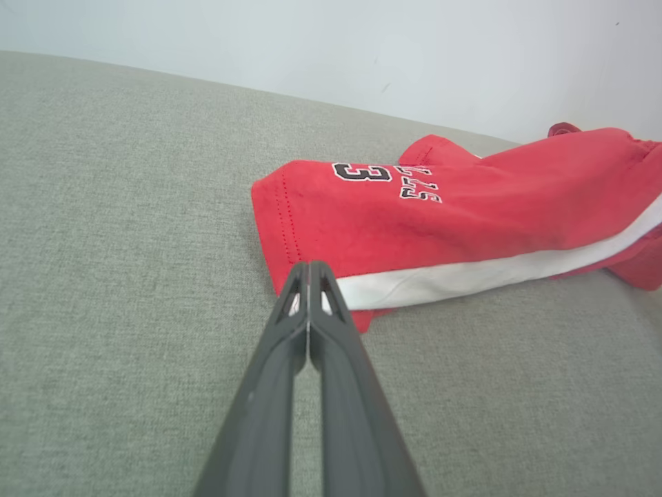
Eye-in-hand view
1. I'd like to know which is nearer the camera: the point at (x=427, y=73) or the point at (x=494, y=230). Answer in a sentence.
It looks like the point at (x=494, y=230) is nearer.
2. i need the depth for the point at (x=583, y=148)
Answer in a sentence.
That's 23.6 cm.
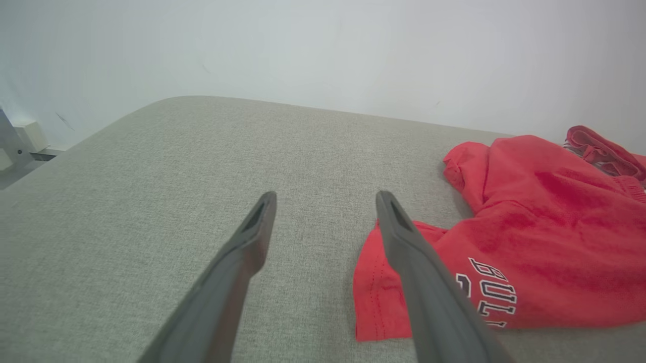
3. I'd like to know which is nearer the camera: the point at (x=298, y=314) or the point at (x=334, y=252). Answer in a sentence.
It looks like the point at (x=298, y=314) is nearer.
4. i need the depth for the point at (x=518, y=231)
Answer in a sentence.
That's 19.3 cm.
